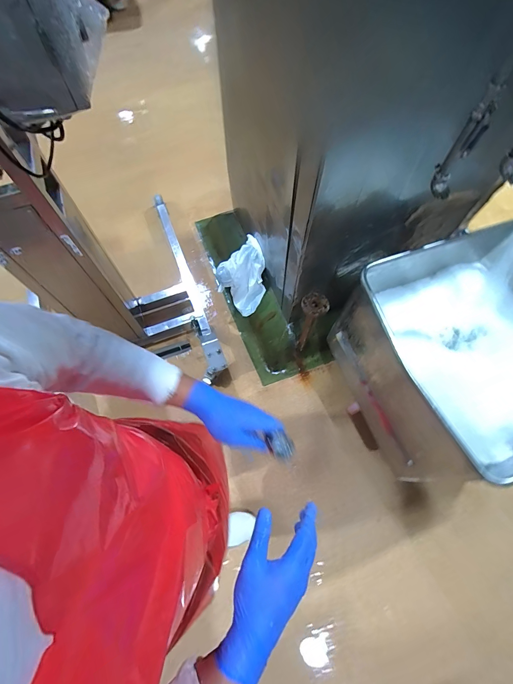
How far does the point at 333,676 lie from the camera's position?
1.09 m

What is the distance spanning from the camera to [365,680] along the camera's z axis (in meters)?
1.08

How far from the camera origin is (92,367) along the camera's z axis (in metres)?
0.41

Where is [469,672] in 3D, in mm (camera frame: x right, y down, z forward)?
(742, 1149, 1088)

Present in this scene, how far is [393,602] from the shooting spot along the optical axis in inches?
46.01

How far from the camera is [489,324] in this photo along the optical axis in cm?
106.6

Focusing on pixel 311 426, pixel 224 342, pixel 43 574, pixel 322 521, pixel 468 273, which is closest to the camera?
pixel 43 574

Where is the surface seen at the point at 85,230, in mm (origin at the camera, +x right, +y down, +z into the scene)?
(-626, -411, 1148)

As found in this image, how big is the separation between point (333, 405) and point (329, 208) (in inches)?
35.94

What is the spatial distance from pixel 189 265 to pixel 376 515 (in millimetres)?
1488

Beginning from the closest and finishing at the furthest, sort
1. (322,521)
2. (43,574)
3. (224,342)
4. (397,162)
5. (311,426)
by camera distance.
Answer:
1. (43,574)
2. (397,162)
3. (322,521)
4. (311,426)
5. (224,342)

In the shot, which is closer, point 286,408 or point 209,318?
point 286,408

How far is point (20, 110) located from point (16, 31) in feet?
0.38

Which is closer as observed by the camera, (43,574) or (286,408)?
(43,574)

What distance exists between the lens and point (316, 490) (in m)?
1.31

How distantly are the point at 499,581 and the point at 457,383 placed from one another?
842 mm

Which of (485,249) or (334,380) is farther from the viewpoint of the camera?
(334,380)

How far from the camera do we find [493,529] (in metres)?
1.22

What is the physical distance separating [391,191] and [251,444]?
77.8cm

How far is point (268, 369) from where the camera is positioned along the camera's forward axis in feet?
4.91

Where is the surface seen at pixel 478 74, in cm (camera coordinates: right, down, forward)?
(43.8, -52.8, 60.7)

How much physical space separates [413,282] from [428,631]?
1279mm

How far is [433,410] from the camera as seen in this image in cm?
76.5
